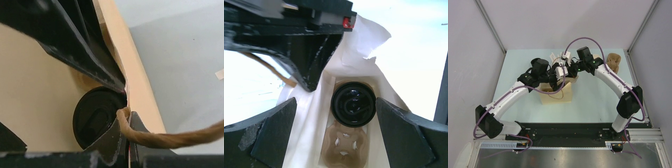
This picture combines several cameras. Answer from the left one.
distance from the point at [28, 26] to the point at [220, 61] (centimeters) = 35
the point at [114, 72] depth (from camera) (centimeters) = 12
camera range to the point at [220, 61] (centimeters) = 34
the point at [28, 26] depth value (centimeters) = 7
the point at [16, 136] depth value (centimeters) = 16
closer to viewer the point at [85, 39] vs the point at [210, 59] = point at [85, 39]
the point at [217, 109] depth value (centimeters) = 33
